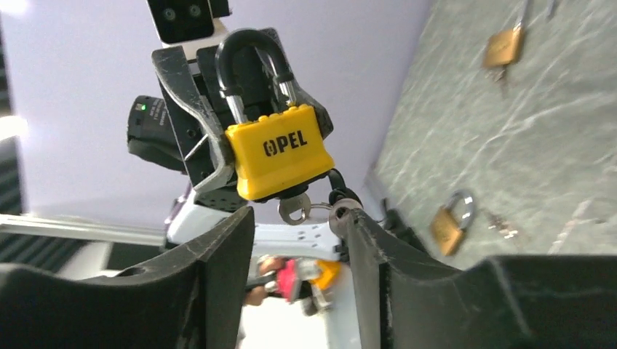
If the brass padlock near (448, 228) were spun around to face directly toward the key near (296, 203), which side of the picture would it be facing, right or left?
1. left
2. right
1. left
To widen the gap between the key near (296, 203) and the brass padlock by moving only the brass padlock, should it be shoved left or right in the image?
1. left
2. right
2. right
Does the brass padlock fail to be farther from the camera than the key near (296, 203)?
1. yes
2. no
2. no
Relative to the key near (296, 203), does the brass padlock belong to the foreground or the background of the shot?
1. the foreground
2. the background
2. the background
